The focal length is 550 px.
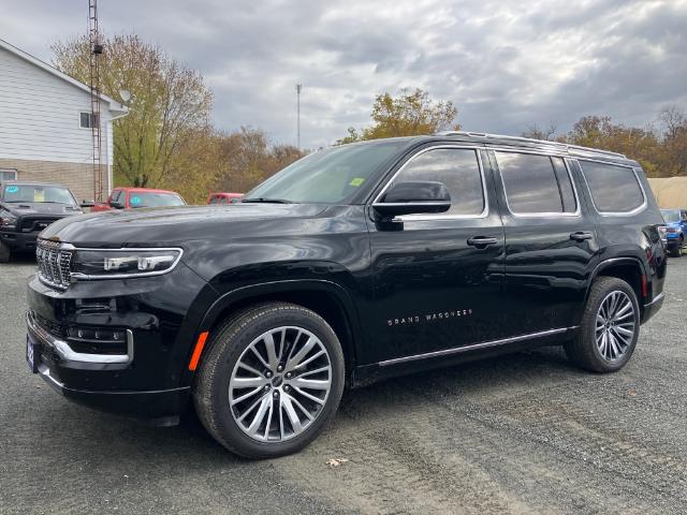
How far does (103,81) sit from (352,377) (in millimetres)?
30035

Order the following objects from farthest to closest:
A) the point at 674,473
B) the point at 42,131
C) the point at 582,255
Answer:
the point at 42,131 > the point at 582,255 > the point at 674,473

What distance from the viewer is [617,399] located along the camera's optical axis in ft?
13.7

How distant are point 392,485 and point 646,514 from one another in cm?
119

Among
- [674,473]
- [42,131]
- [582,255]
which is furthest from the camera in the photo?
[42,131]

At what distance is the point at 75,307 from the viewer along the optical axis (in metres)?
2.69

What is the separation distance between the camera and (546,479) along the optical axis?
2.90 m

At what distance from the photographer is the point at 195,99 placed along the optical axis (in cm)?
3091

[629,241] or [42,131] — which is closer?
[629,241]

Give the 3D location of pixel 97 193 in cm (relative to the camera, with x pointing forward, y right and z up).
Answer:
(2316, -1033, 268)

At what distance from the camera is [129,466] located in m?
2.95

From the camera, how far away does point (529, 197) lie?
14.0ft

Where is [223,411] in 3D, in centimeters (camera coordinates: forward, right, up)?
(287, -62, -80)

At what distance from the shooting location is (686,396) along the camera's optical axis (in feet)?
13.9

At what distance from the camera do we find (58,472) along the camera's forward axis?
9.37 ft

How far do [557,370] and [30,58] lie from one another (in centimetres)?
2299

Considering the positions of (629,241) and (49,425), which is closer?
(49,425)

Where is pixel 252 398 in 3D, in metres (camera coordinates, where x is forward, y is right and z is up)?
(3.01, -0.49, -0.77)

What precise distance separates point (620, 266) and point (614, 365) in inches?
34.4

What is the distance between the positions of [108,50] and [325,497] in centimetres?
3177

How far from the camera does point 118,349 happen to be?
8.77 ft

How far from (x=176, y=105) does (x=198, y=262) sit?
30.2m

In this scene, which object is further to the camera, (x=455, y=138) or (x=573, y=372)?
(x=573, y=372)
